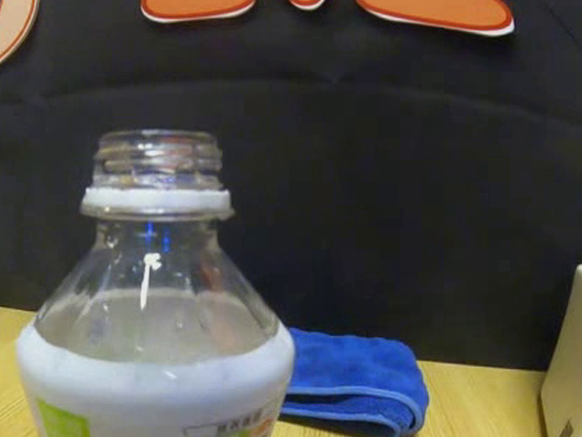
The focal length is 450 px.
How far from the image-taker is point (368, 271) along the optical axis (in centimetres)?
43.2

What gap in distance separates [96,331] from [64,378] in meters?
0.010

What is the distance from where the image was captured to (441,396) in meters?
0.385

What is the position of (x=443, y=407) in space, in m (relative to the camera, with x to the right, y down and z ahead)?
(0.153, 0.183, 0.365)

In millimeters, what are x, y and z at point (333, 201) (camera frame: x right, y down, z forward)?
(41, -19, 423)

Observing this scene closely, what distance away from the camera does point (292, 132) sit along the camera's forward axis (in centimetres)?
41.8

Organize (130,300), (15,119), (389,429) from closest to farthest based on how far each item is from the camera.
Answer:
1. (130,300)
2. (389,429)
3. (15,119)

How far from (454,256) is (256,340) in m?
0.378

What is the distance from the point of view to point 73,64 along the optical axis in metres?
0.438

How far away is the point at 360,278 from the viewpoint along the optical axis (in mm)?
434

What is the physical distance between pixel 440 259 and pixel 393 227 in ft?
0.190

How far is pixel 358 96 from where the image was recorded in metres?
0.401

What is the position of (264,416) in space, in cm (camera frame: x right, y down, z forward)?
(-0.3, 4.1, 7.4)

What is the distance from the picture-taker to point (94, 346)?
63 mm

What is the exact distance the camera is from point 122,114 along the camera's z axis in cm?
43.9

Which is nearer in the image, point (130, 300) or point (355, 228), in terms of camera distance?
point (130, 300)

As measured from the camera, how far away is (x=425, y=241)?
0.417 metres

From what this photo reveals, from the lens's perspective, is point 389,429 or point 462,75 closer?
point 389,429

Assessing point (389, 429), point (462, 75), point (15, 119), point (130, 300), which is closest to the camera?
point (130, 300)

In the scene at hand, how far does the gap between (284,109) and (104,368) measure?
1.255ft

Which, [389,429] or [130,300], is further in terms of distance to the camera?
[389,429]

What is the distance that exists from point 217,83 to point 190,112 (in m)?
0.044

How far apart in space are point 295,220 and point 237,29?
0.728 ft
